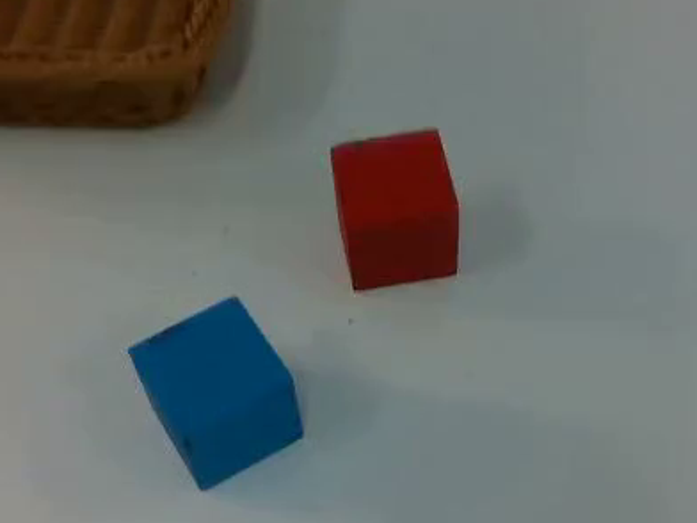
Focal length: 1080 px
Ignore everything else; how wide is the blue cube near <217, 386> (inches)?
2.0 in.

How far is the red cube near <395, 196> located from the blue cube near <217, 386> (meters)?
0.116 m.

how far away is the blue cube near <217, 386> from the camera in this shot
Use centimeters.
42.1 cm.

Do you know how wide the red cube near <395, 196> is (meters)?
0.051 m.

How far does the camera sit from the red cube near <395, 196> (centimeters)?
46.2 cm.

